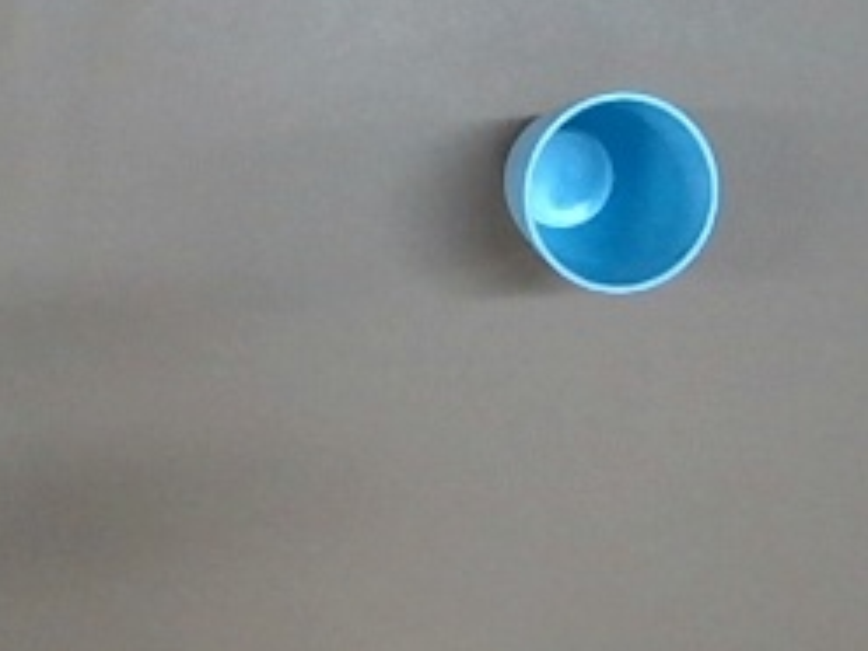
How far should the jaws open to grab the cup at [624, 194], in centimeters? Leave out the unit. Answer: 9
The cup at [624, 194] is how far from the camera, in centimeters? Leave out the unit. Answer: 62
